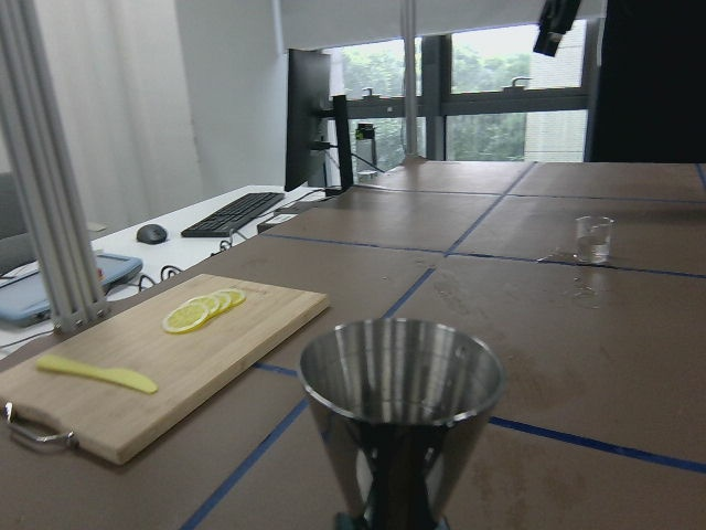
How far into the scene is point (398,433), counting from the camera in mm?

193

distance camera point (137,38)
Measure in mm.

2450

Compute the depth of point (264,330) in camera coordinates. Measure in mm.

608

